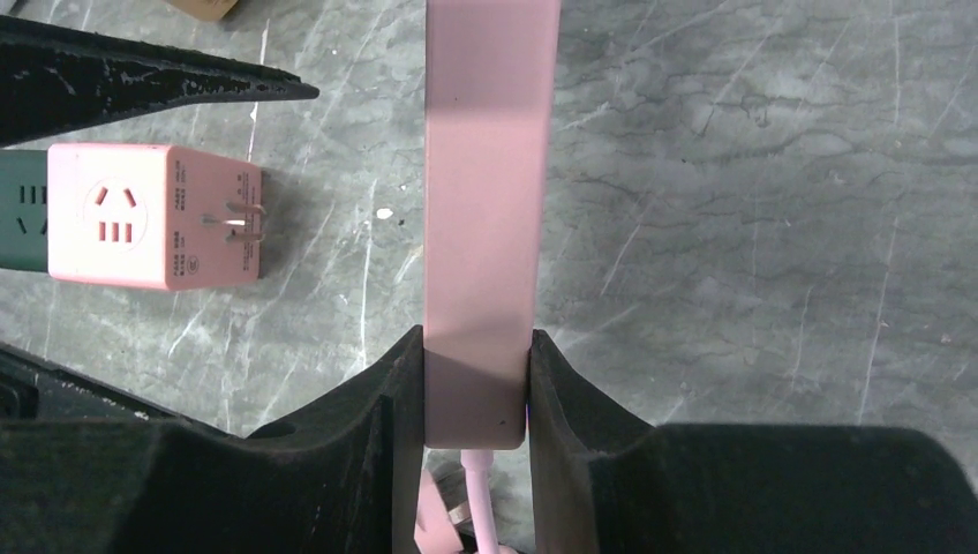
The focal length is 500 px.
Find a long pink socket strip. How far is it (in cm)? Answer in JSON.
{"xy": [490, 35], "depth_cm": 10.1}
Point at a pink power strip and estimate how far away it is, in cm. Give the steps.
Position in the image: (153, 207)
Opposite edges: (153, 287), (157, 145)
Apparent size = √((157 − 153)² + (287 − 145)²) = 142 px
True size ≈ 5.7 cm
Depth = focal length × true size ÷ apparent size = 500 × 5.7 ÷ 142 = 20.1 cm
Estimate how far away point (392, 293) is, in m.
0.234
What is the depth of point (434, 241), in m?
0.116
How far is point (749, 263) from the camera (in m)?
0.186
